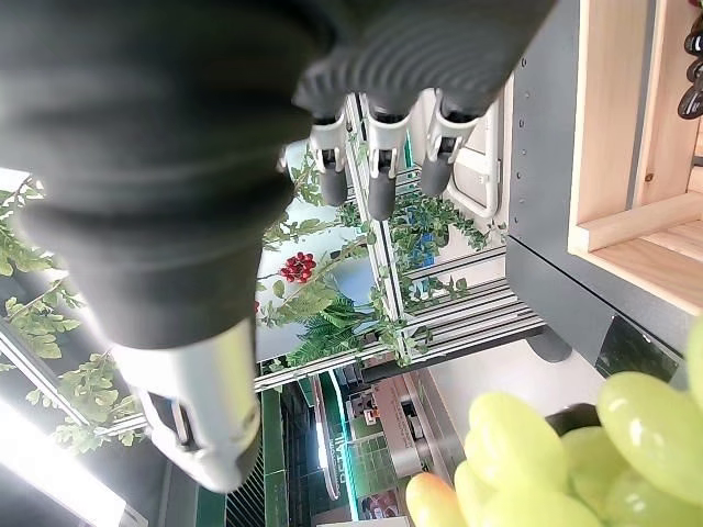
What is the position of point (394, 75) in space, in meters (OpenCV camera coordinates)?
(0.013, -0.044, 0.074)

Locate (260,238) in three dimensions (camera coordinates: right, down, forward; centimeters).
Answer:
(-1.4, -0.8, 6.5)

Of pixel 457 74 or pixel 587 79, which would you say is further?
pixel 587 79

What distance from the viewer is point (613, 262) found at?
0.30 meters

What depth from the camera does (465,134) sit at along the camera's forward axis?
129 mm

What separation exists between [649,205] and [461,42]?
372 millimetres

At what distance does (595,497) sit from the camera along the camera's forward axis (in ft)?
0.30

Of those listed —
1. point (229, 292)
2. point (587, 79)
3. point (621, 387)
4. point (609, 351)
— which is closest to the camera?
point (229, 292)

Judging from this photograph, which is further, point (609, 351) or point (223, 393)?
point (609, 351)

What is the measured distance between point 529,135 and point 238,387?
639 millimetres

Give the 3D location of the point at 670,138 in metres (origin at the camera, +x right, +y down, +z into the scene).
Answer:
(0.284, -0.119, 0.291)

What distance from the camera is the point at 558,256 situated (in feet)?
1.93

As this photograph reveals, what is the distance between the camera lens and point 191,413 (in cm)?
7.3

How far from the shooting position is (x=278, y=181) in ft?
0.20

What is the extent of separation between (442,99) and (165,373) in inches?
3.81

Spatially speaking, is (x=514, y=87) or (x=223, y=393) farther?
(x=514, y=87)

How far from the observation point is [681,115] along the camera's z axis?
223mm

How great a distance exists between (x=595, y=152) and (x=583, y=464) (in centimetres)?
29.3

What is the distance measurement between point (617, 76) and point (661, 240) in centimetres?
15.8

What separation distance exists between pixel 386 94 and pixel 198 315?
6.4 cm

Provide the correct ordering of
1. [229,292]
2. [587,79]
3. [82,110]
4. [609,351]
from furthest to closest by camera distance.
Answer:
[609,351] > [587,79] > [229,292] > [82,110]

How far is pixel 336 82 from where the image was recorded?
0.248ft

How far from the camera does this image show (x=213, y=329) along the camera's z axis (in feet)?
0.22
